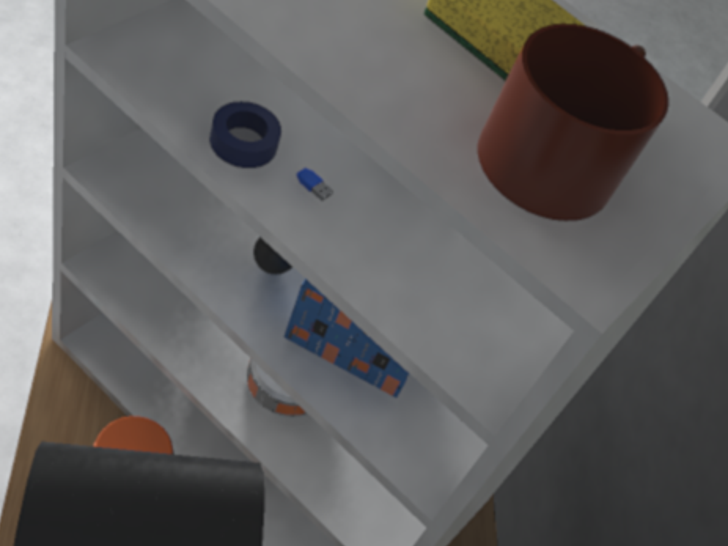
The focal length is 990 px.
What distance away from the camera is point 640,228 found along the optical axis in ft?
2.008

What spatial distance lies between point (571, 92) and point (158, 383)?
0.660 meters

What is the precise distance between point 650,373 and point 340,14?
84.0 centimetres

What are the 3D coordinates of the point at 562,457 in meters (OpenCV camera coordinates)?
(0.316, 0.293, 1.573)

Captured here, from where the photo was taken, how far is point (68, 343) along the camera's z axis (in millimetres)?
1127

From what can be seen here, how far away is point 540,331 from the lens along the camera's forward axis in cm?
73.4

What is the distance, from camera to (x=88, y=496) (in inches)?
18.17

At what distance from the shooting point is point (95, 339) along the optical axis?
1139 millimetres

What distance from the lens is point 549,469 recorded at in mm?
1614

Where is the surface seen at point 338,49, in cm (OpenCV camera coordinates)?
(-1.6, -14.5, 64.2)

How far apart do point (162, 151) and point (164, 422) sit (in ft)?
1.056

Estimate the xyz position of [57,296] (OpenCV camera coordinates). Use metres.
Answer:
(-0.327, 0.025, 1.065)

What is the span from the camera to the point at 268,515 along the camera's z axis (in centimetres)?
106.4

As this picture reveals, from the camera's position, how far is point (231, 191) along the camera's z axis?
0.741 meters

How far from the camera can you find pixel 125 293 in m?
1.011
